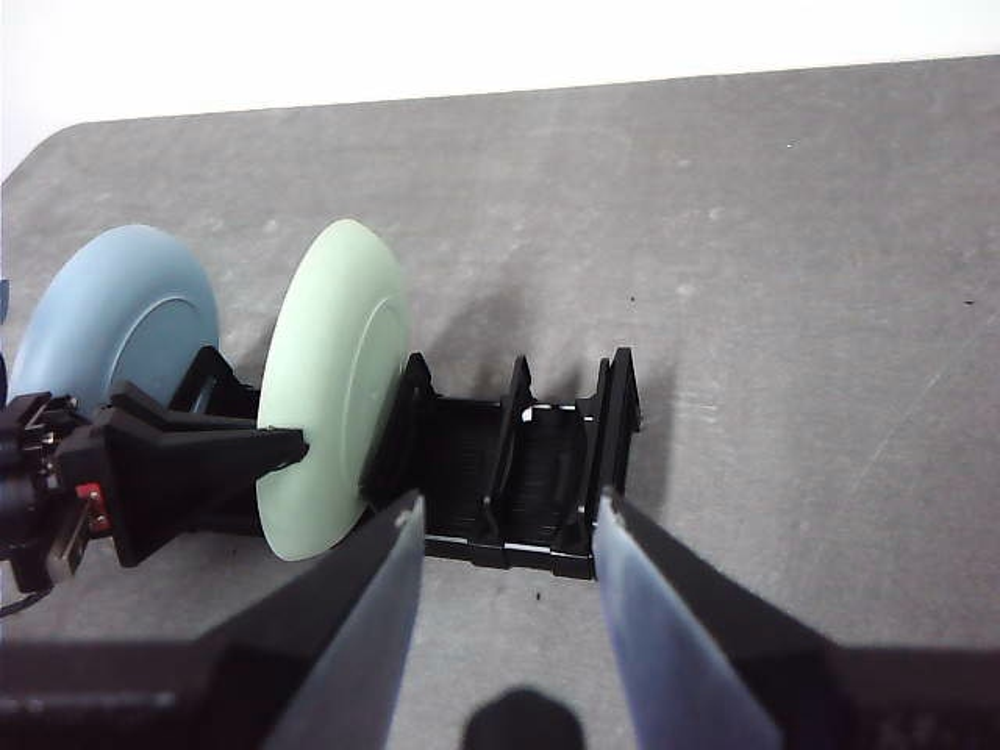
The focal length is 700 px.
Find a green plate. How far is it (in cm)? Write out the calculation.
Pixel: (328, 413)
Edges: (281, 559), (371, 232)
Size in pixels = √((371 − 281)² + (559 − 232)²) = 339 px
Physical size ≈ 17.7 cm
Depth = focal length × physical size / size in pixels = 700 × 17.7 / 339 = 36.5 cm
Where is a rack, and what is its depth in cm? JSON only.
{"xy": [530, 469], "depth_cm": 47.1}
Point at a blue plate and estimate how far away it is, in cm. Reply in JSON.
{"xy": [117, 319], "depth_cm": 40.2}
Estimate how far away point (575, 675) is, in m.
0.40
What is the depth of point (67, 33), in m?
0.82
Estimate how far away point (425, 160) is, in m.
0.71
